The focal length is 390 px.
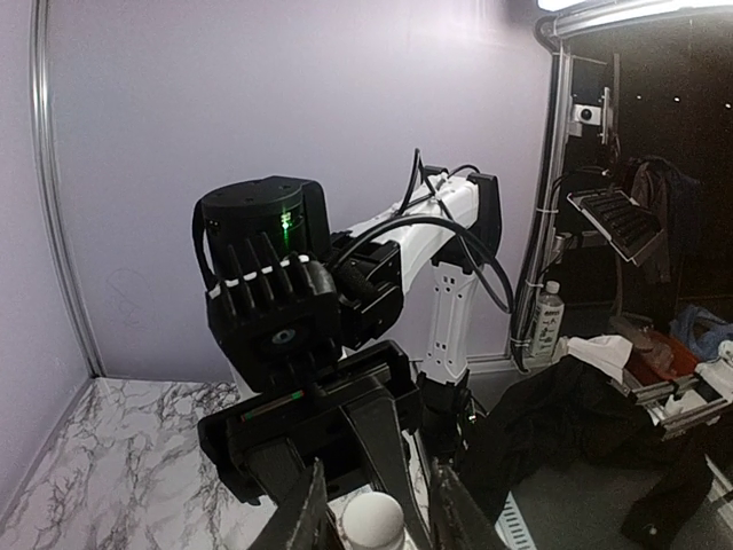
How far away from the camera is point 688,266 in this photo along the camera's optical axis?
1.284 m

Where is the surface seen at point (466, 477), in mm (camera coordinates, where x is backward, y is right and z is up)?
(-512, 137, -287)

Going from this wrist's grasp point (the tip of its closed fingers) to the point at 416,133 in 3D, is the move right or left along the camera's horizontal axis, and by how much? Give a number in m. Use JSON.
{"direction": "right", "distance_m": 0.075}

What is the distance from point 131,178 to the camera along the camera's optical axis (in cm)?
62.6

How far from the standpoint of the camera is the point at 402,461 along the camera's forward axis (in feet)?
0.448

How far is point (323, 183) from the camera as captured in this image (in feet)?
2.229

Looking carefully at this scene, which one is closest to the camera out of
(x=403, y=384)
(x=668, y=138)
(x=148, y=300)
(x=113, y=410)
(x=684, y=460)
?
(x=403, y=384)

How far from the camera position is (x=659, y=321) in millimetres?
1383

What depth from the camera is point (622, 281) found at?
51.14 inches

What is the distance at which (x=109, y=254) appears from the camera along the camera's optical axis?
2.225 ft

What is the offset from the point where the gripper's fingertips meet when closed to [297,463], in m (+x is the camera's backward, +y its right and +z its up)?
(-0.043, -0.030, -0.016)

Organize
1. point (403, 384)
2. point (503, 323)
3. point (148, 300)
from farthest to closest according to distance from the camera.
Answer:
point (503, 323) → point (148, 300) → point (403, 384)

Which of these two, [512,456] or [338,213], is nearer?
[512,456]

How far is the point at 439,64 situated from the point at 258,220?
1.885ft

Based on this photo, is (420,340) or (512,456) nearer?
(512,456)

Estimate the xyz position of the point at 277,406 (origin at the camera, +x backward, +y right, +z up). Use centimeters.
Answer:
(-15.6, -4.1, -5.2)

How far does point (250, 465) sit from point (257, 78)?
2.099 ft

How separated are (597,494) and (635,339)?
897 millimetres

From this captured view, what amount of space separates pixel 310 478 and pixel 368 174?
0.644 meters

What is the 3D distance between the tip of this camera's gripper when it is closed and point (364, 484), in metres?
0.102

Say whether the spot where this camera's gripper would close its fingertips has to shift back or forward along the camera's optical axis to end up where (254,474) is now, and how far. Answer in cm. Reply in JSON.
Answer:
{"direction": "forward", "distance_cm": 4.0}

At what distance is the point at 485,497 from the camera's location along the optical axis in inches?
18.92

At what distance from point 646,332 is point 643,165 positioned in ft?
2.225

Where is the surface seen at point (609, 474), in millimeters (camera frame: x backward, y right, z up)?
(-533, 413, -336)

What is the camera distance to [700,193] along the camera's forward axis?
116.3 cm

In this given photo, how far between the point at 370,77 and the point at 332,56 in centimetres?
7.6
